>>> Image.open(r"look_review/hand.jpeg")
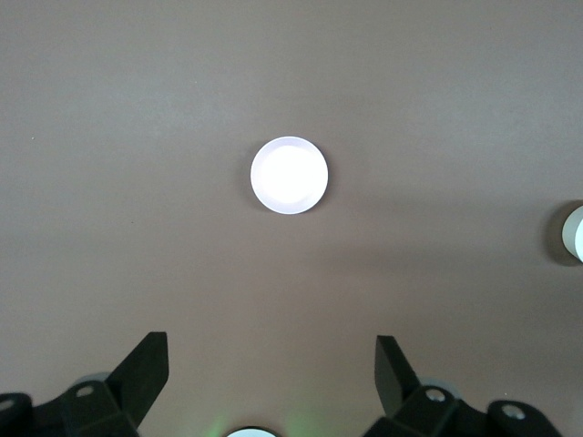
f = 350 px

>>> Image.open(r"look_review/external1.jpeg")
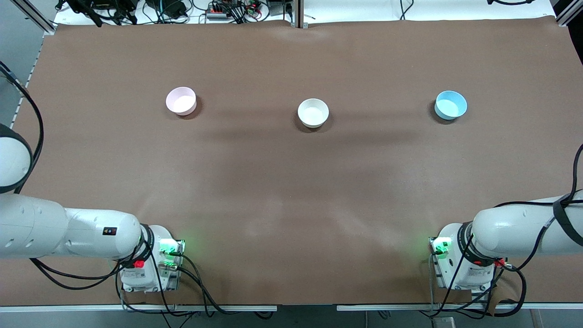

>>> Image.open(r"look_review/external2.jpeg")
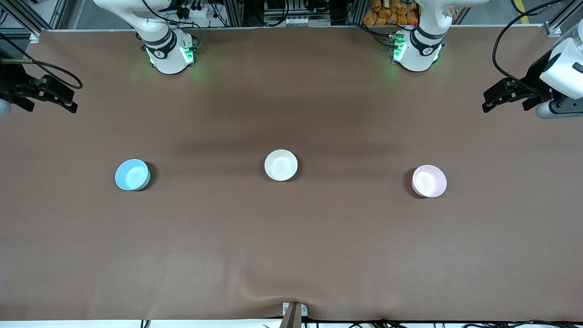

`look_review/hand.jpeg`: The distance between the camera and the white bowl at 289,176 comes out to 0.586 m.
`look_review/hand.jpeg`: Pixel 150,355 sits 0.135 m from the camera.
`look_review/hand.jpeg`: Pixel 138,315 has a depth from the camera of 0.636 m.
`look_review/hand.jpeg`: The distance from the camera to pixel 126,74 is 0.563 m.
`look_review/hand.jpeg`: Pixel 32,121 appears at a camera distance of 0.575 m.
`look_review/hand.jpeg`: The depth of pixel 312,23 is 0.551 m.
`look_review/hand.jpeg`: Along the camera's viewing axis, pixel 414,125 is 0.579 m out.
